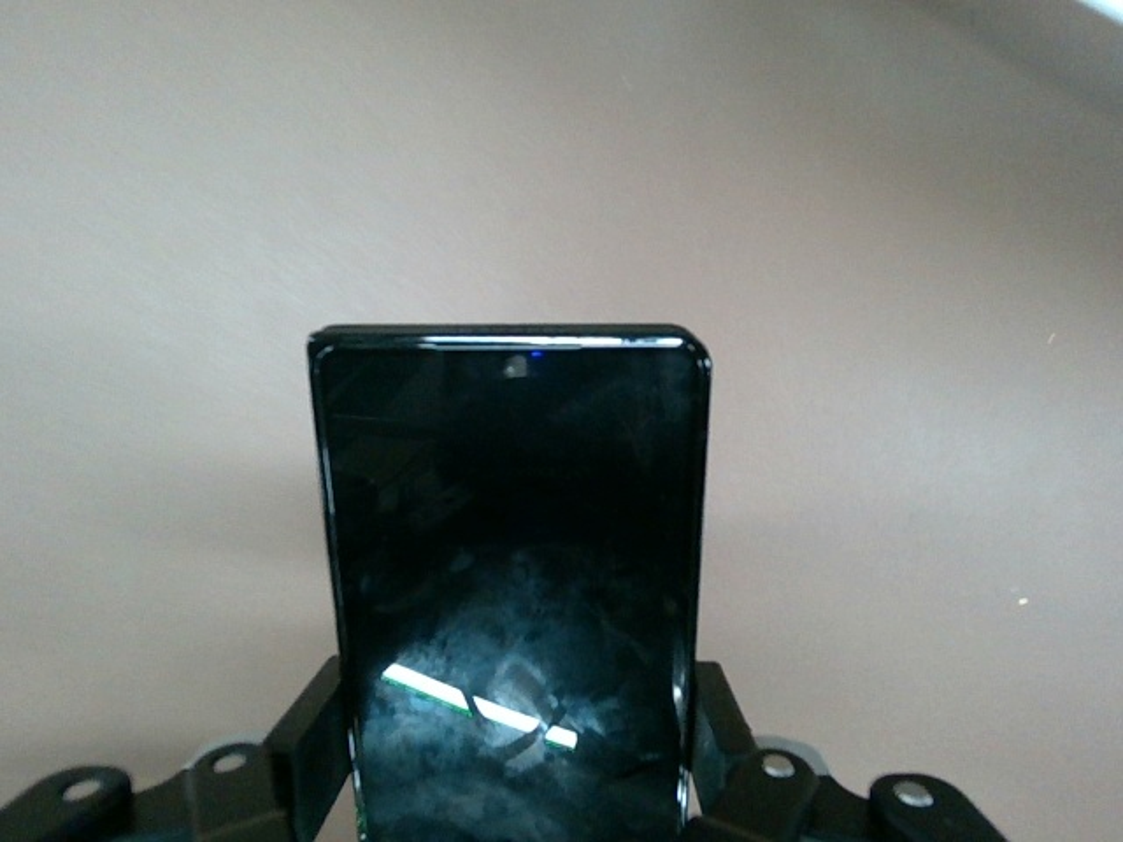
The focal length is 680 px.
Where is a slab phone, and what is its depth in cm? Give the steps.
Pixel: (513, 579)
Opposite edges: (334, 584), (697, 584)
Apparent size = 697 - 334 = 363 px
Physical size ≈ 6.7 cm
Distance = focal length × physical size / apparent size = 680 × 6.7 / 363 = 12.6 cm
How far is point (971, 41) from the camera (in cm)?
32.1
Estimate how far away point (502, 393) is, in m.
0.118
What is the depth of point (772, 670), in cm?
31.7
